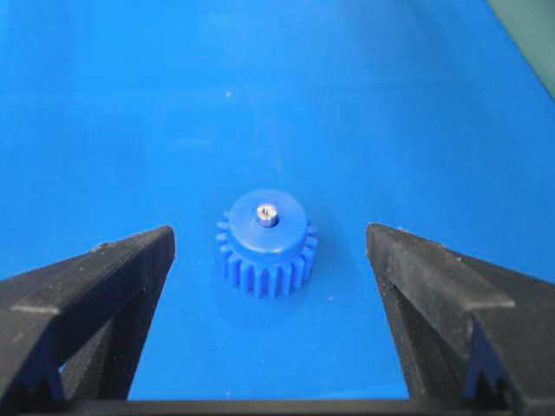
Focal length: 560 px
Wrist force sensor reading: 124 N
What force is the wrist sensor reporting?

124 N

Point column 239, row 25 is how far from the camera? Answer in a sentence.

The distance from the camera to point column 239, row 25 comes out to 0.558 meters.

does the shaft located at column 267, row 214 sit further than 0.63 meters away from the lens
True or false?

False.

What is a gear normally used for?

Transmitting rotation between parts

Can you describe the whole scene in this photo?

A blue toothed part, like a small gear, sits on a bright blue surface with a light-coloured pin showing at its centre. Two dark gripper fingers reach in from the lower left and lower right. A strip of green shows in the upper right corner.

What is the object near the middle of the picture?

It is a blue gear-like part with teeth around its side.

